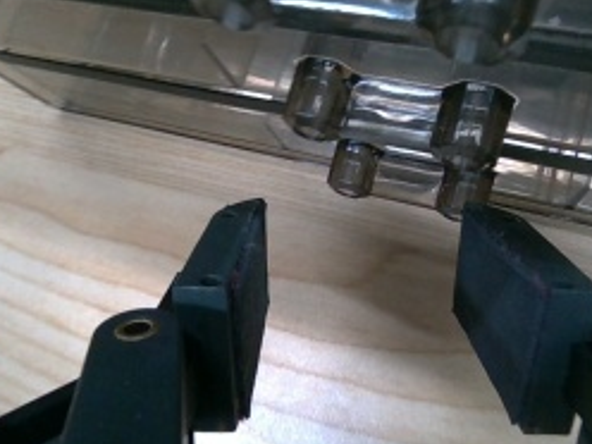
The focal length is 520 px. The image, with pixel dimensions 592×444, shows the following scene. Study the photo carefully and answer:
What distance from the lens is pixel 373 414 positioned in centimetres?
12.4

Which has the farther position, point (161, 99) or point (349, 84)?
point (161, 99)

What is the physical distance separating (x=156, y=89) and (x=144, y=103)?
0.051 feet

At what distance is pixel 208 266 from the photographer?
75mm

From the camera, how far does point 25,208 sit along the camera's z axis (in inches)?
6.56

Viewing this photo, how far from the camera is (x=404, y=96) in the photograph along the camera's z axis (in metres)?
0.084

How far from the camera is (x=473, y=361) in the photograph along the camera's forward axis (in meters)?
0.120

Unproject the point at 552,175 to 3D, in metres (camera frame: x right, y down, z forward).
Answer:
(0.045, -0.008, 0.088)

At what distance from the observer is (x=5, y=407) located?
0.154 metres

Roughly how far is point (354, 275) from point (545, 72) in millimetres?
75

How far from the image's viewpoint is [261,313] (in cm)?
9.5

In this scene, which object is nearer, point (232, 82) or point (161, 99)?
point (232, 82)

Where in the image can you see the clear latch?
(402, 137)

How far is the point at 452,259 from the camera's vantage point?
126 millimetres

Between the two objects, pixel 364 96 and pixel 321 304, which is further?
pixel 321 304

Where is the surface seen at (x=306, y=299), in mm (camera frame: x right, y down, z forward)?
(3, 20, 135)

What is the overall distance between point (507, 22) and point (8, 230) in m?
0.165

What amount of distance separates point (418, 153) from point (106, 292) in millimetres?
105
